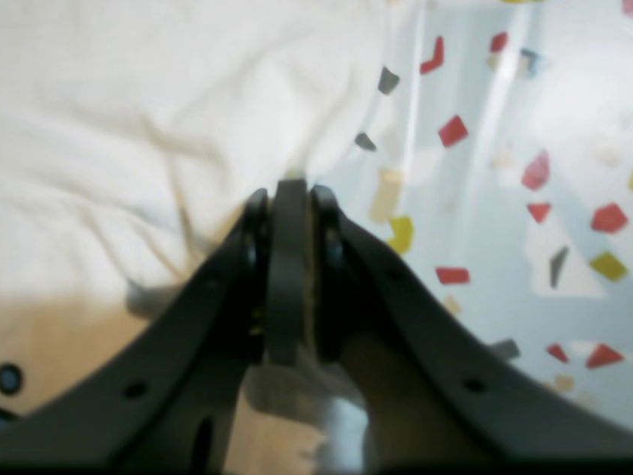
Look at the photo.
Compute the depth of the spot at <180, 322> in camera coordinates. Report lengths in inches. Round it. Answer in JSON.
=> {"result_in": 3}
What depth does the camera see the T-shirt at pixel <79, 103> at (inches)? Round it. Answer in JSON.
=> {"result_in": 5}
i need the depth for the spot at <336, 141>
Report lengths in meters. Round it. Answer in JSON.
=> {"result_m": 0.13}
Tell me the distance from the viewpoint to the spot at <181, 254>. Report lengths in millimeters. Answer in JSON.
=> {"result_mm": 132}
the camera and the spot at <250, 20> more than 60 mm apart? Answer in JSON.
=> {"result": true}
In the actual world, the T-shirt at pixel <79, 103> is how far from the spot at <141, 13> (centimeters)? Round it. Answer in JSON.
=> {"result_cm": 4}
